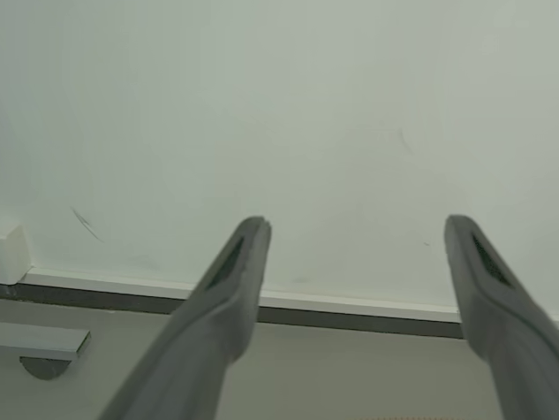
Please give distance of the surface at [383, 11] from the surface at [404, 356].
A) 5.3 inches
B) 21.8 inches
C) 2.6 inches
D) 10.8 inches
B)
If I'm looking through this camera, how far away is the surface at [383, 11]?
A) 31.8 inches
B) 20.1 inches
B)
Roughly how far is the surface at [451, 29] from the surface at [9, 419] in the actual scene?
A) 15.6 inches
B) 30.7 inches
B)
